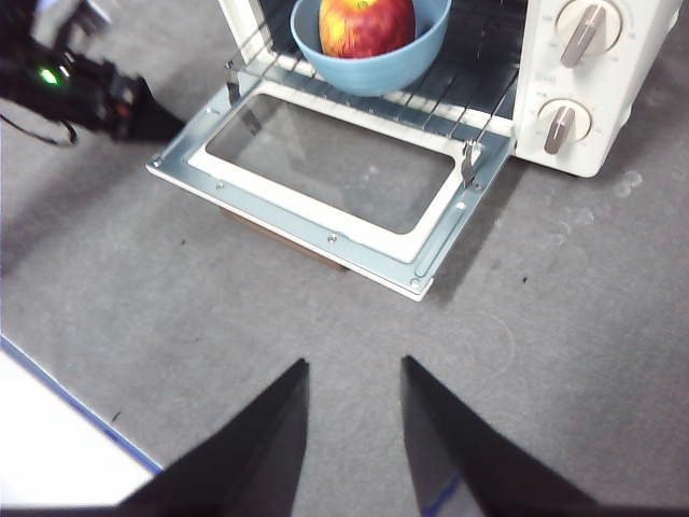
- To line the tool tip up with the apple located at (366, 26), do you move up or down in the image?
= up
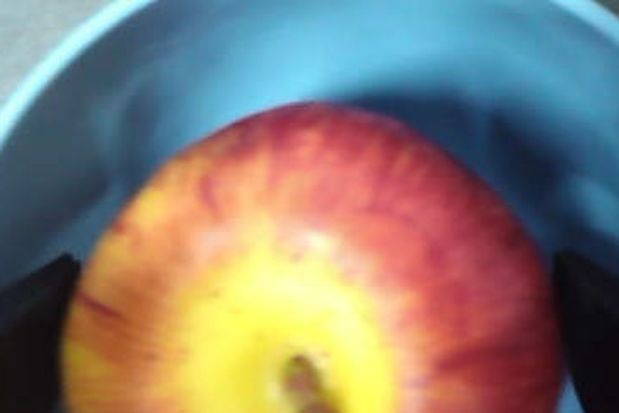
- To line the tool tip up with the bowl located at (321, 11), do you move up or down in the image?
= up
